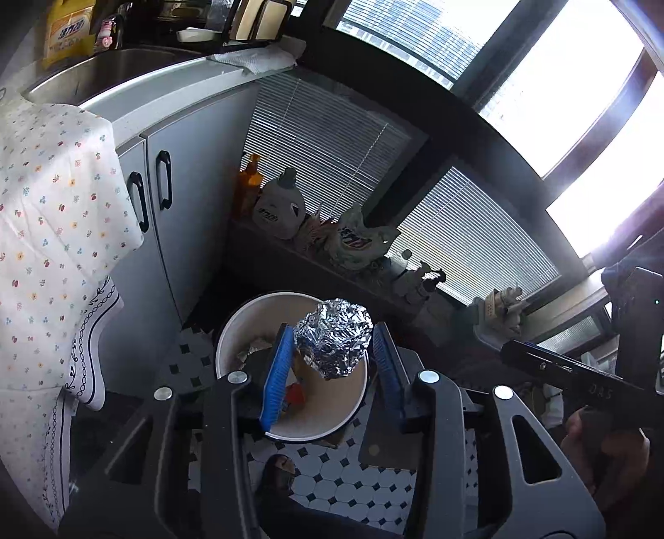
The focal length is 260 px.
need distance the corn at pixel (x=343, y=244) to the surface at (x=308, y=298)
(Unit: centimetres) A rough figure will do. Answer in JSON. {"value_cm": null}
Give me the range from the camera to the white bin. (Unit: centimetres) A rough figure will do. Answer in JSON. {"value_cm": 37}
